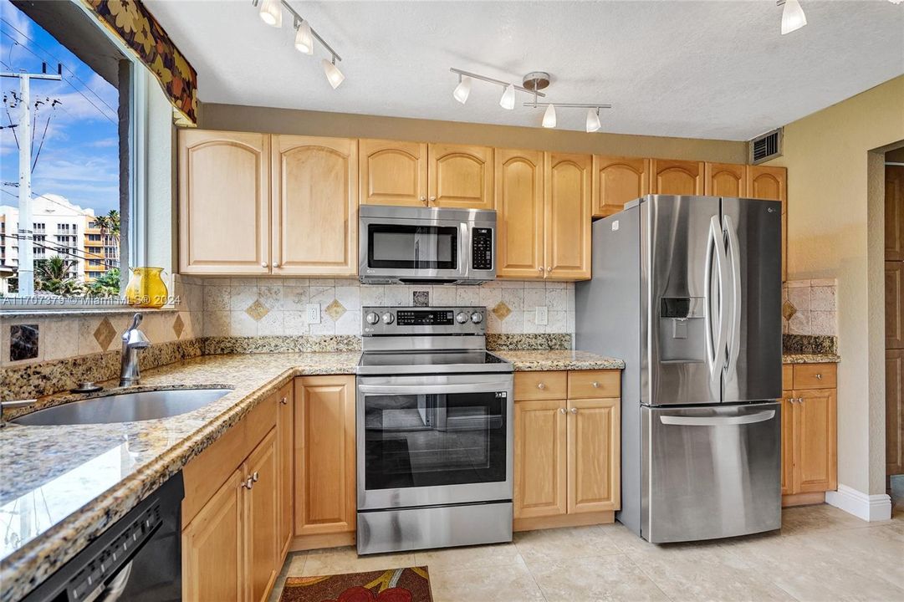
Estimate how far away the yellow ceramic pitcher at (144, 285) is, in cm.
197.2
